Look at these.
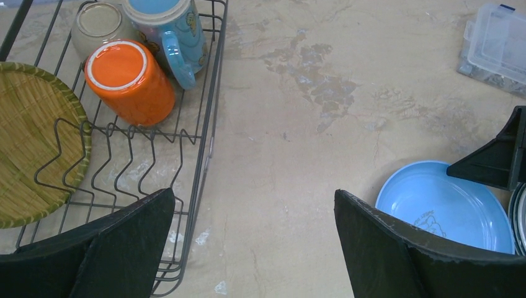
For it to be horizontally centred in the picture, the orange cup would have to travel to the right.
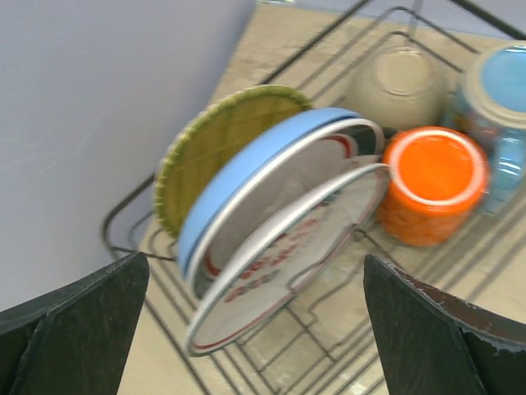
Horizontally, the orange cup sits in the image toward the right.
